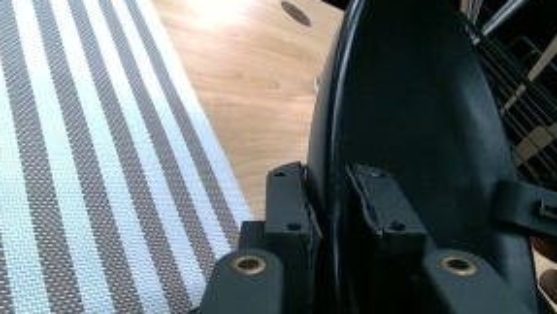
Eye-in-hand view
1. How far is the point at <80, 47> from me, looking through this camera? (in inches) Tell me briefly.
Around 10.3 inches.
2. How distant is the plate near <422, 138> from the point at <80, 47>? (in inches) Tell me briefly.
My estimate is 8.2 inches.
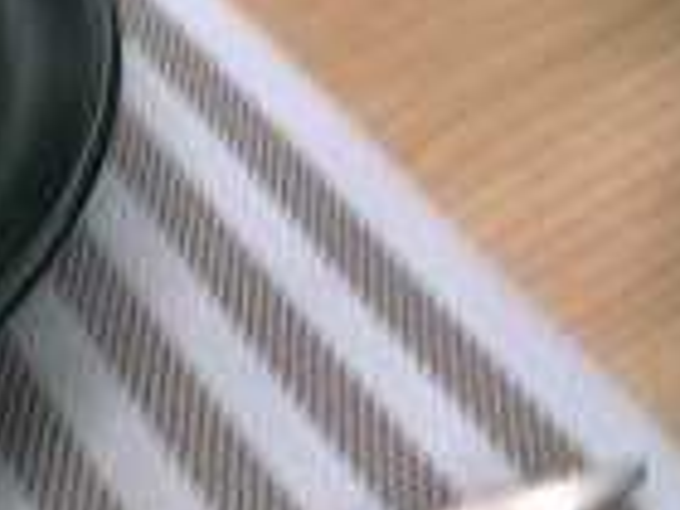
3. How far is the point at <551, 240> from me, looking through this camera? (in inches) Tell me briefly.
Around 8.1 inches.
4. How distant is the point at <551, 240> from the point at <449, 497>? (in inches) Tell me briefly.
My estimate is 2.4 inches.
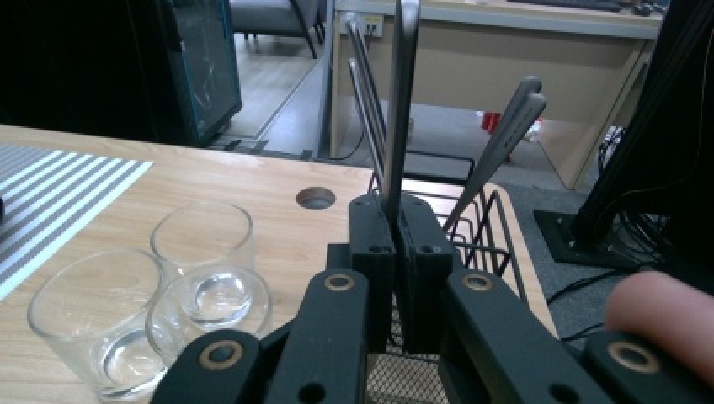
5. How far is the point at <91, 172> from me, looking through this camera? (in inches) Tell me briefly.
Around 18.9 inches.
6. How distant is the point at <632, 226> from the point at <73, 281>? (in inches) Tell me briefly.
My estimate is 64.6 inches.
